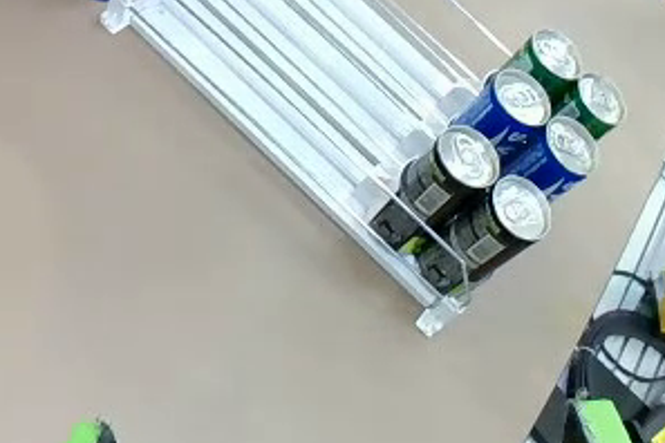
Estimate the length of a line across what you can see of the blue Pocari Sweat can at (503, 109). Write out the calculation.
Real size ≈ 5.3 cm
Edge pixels: (482, 91), (535, 136)
Apparent size = √((535 − 482)² + (136 − 91)²) = 70 px
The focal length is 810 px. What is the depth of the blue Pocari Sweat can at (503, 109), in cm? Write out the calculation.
Depth = focal length × real size ÷ apparent size = 810 × 5.3 ÷ 70 = 61.3 cm
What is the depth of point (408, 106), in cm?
73.7
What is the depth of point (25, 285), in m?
0.538
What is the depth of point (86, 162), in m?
0.598
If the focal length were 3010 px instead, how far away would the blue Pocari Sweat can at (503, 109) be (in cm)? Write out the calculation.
Depth = focal length × real size ÷ apparent size = 3010 × 5.3 ÷ 70 = 227.9 cm
